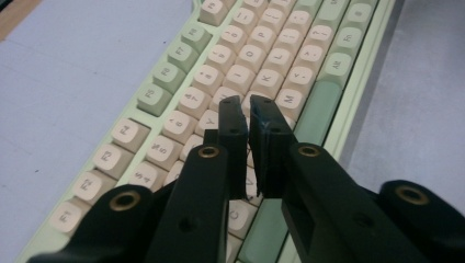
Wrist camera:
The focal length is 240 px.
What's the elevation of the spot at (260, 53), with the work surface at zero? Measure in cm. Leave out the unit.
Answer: 3.0
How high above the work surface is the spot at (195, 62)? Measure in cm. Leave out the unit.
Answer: 3.1
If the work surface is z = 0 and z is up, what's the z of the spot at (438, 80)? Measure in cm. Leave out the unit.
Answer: 0.0
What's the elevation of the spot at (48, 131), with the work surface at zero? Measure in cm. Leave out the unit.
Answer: 0.0
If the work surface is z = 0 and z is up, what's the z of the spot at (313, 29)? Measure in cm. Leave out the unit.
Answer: 3.0
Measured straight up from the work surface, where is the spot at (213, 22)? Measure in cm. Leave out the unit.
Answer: 3.1
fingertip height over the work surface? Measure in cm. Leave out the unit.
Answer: 6.3
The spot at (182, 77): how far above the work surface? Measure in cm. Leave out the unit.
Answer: 3.2
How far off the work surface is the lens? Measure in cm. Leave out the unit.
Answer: 15.9
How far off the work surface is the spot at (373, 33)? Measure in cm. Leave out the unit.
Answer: 2.1
